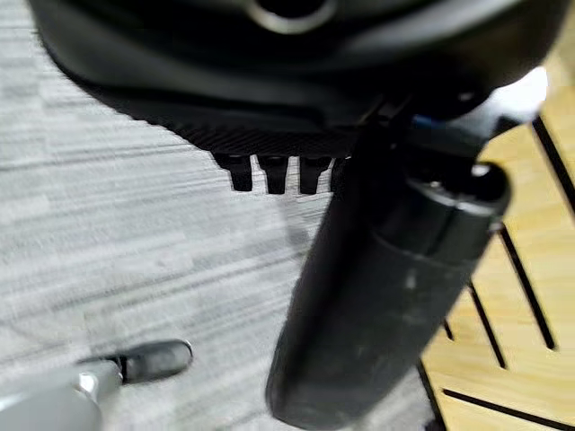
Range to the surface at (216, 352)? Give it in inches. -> 21.9in
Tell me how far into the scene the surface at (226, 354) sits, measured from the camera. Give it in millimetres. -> 560mm
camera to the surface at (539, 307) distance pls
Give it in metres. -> 0.369m
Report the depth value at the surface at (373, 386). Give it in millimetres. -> 74mm
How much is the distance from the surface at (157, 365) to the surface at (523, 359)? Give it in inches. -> 23.7in
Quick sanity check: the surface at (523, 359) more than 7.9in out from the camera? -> yep
